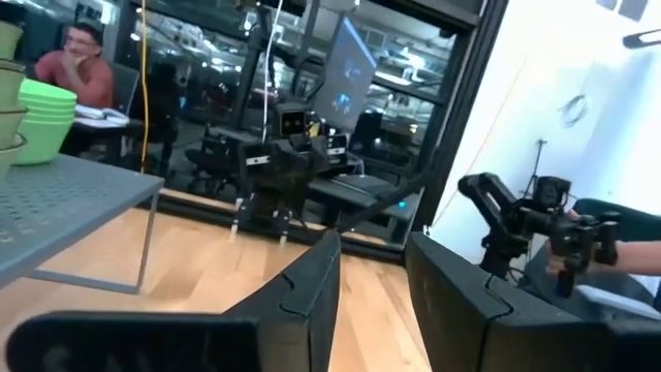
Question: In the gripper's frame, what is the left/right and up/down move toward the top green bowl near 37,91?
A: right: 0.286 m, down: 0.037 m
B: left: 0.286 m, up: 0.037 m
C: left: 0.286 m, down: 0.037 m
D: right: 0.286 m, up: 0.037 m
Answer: B

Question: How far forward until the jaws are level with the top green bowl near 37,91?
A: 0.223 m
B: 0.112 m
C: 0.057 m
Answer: A

